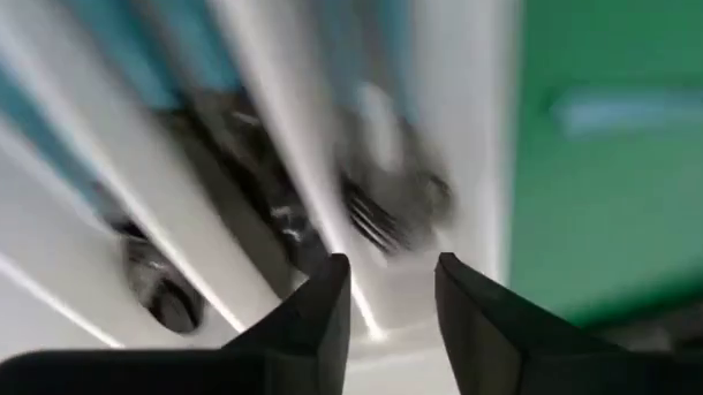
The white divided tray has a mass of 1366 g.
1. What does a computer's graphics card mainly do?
It mainly produces the images that are shown on the screen.
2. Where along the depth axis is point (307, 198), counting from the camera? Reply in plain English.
Seen from the camera, point (307, 198) lies at a depth of 6.3 inches.
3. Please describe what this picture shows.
A blurry close-up shows a dark two-fingered gripper above a white divided tray holding metal utensils with blue handles, with a green surface on the right.
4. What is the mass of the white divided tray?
The white divided tray has a mass of 1366 g.
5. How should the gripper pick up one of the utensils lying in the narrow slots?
Close the fingers gently around its handle and lift it straight up so it clears the dividers.
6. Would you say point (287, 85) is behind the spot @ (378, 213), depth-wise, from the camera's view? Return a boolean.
false
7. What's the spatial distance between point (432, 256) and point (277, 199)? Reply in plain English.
Point (432, 256) and point (277, 199) sit about 3.5 inches from each other.
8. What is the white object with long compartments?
It is a cutlery tray.
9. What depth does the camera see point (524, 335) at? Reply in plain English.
The camera's distance to point (524, 335) comes out to 2.5 inches.
